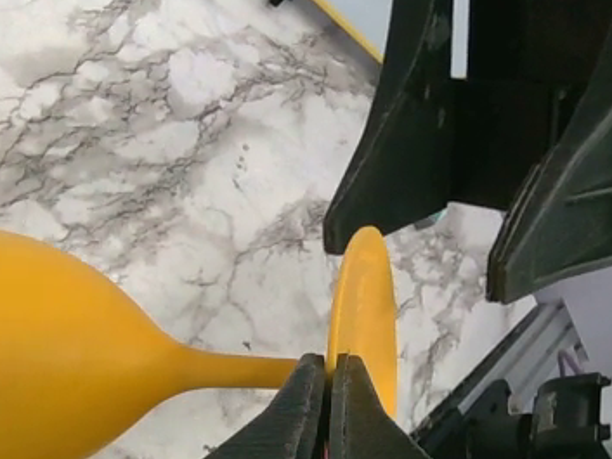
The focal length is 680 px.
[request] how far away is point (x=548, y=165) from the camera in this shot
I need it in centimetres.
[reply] about 19.1 centimetres
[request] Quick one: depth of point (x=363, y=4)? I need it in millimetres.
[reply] about 641 millimetres
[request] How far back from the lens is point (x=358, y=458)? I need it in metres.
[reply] about 0.085 metres
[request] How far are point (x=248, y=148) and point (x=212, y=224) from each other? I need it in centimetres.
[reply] about 8.2 centimetres
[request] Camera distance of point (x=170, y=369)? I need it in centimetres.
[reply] about 17.8 centimetres
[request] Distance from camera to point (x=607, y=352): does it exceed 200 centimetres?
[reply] no
